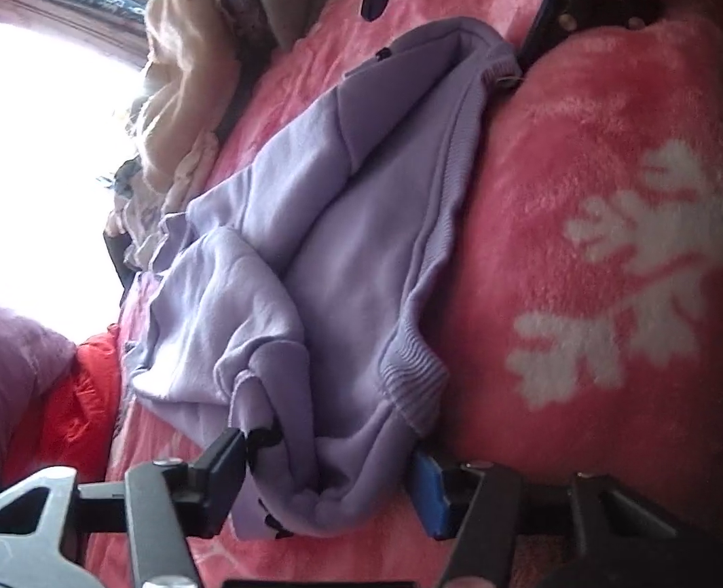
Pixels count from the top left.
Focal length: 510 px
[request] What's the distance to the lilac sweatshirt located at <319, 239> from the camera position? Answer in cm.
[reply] 25.4 cm
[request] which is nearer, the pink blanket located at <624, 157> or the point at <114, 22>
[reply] the pink blanket located at <624, 157>
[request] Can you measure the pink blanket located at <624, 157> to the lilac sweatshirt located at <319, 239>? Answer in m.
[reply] 0.157 m
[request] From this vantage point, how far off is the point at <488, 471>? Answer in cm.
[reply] 9.9 cm
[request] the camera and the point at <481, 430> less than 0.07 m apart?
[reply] no
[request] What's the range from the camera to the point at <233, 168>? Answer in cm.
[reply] 54.5 cm
